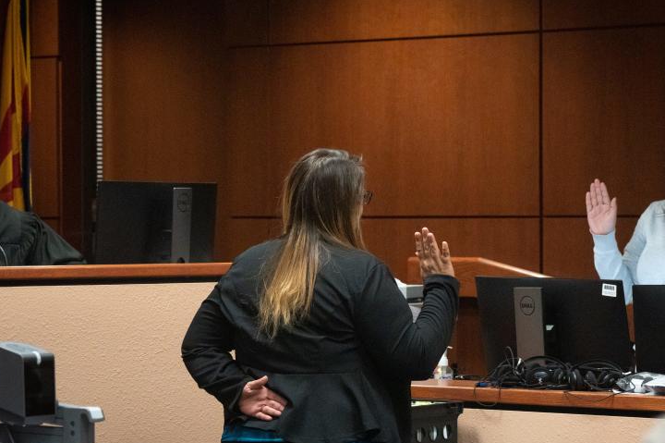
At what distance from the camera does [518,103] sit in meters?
11.1

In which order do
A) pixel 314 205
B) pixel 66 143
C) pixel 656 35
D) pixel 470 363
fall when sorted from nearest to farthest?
pixel 314 205 < pixel 470 363 < pixel 656 35 < pixel 66 143

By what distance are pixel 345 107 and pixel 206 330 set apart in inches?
265

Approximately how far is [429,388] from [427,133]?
5697mm

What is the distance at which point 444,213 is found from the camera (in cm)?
1139

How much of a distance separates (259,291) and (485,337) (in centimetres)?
160

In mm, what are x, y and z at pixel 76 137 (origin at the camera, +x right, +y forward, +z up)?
(-1493, 12674, 489)

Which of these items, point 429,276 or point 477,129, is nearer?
point 429,276

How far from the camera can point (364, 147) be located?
38.3 feet

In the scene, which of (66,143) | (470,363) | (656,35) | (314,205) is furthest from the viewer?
(66,143)

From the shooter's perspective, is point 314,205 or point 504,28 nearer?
point 314,205

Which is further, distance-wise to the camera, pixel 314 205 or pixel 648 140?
pixel 648 140

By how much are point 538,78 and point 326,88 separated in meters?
1.34

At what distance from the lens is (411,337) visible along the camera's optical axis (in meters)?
4.70

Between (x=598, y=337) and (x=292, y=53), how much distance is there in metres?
6.30

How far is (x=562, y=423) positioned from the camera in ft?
18.0

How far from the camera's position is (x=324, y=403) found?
4698 millimetres

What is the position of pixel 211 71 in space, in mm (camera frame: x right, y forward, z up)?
(-693, 12505, 860)

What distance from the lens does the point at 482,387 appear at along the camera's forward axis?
225 inches

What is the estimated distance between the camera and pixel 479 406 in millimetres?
5668

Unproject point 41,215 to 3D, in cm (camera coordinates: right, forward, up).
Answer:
(-168, 1256, 4)

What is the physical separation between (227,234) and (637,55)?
8.90 feet

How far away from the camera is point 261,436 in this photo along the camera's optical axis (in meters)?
4.78
